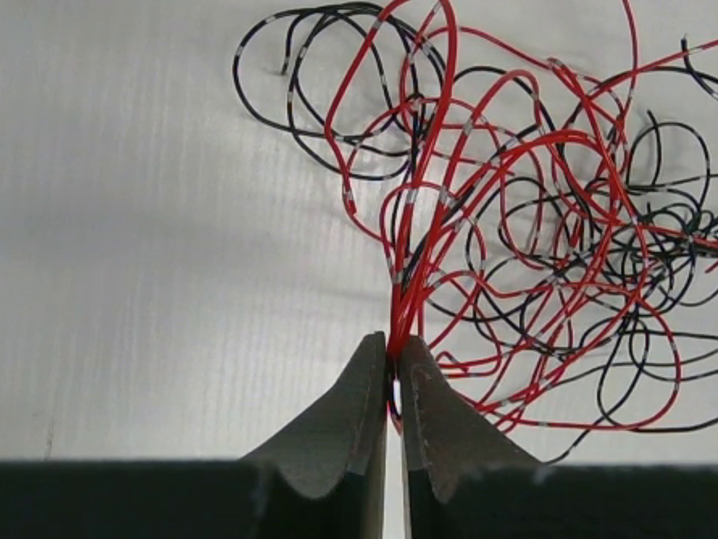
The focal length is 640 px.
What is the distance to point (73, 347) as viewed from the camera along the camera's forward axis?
0.215m

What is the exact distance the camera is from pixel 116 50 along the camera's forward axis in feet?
0.652

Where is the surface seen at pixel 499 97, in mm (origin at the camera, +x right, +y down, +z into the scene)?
(51, -64, 233)

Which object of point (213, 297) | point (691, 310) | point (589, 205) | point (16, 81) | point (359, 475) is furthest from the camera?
point (691, 310)

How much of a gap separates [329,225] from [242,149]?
4.0 centimetres

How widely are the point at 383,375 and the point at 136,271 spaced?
13.0 cm

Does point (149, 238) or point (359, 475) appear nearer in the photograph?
point (359, 475)

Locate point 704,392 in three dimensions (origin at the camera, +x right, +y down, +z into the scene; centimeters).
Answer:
(16.4, 5.9, 29.0)

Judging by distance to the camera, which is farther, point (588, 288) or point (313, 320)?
point (588, 288)

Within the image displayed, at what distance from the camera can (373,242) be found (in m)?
0.233

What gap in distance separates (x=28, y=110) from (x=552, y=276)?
0.637 feet

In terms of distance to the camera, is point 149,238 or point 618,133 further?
point 618,133

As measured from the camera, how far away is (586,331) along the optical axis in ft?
0.863

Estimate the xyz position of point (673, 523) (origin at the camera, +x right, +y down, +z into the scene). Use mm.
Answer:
(15, 12, 30)

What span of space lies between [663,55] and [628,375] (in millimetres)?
137

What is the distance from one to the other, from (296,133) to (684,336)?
197 millimetres

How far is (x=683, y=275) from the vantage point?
0.271 metres

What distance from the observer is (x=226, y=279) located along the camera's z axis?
0.222 metres

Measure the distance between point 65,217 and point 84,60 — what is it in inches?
1.94

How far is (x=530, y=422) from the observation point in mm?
268

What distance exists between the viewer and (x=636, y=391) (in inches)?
11.00

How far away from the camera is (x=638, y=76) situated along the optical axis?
245 millimetres

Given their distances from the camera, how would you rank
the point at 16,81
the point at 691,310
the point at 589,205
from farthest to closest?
the point at 691,310
the point at 589,205
the point at 16,81
